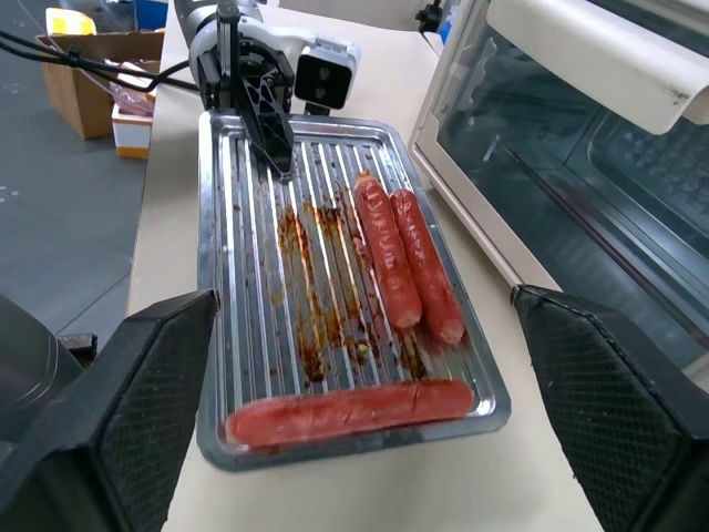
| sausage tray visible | yes |
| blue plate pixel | can't see any blue plate |
